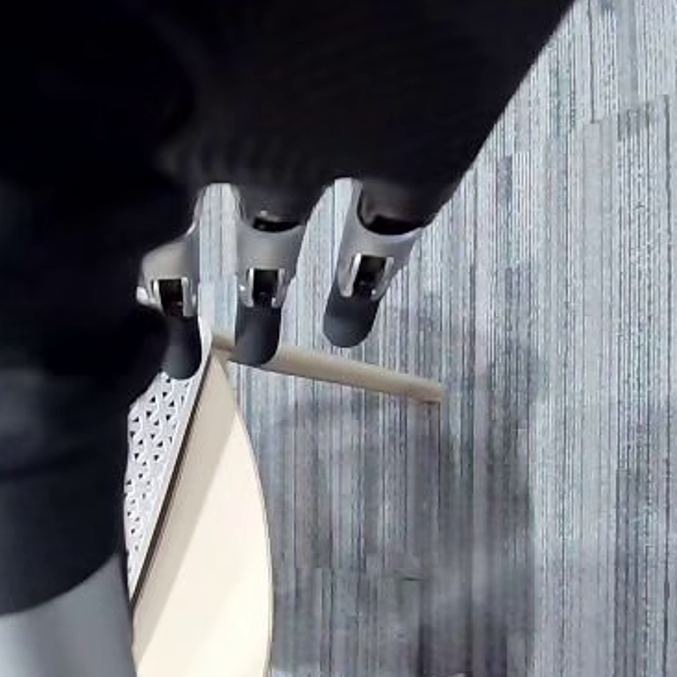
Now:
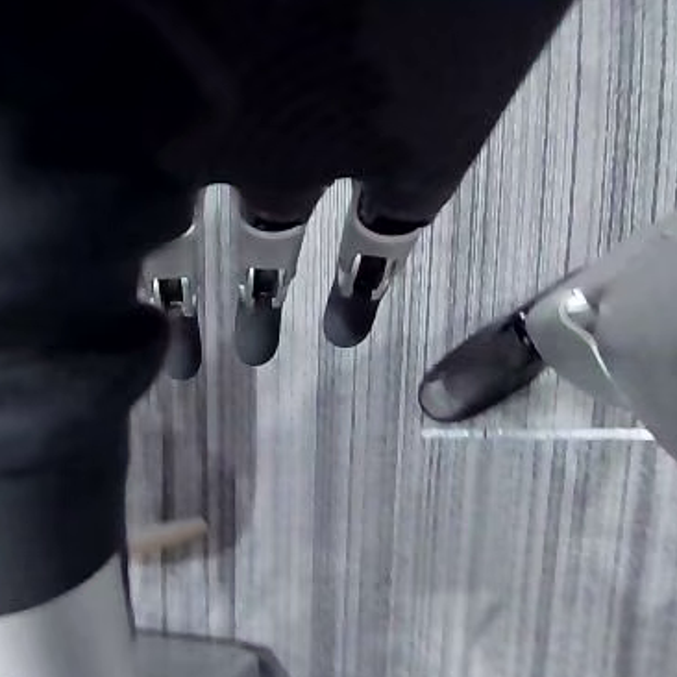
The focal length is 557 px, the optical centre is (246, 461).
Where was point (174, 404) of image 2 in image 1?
[434, 547]
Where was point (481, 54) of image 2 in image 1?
on the gripper
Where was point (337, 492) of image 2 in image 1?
[646, 671]
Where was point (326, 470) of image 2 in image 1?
[629, 642]
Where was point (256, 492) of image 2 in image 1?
[534, 655]
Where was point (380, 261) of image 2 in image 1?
on the gripper
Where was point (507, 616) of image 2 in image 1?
out of view
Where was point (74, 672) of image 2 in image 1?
on the gripper
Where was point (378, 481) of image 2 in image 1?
out of view
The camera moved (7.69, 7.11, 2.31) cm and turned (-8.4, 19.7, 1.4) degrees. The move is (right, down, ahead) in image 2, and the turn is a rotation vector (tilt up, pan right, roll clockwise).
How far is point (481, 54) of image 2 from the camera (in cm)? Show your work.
Same point in image 1: it moves with the camera, so can't triangulate
Estimated depth ≈ 6.2 cm
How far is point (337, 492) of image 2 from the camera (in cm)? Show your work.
Same point in image 1: (646, 671)
Lens distortion: small
With the camera's turn undone = (646, 671) rotated by (8.4, -19.7, -1.4) degrees = (399, 551)
Parallax in x = 399 − 337 = 62 px
Pixels from centre = 399 − 246 = 153 px
Depth = (focal length × move right − pixels from centre × move ahead) ÷ parallax = (557 × 7.69 − 153 × 2.31) ÷ 62 = (4283.33 − 353.43) ÷ 62 = 3929.9 ÷ 62 = 63.4 cm
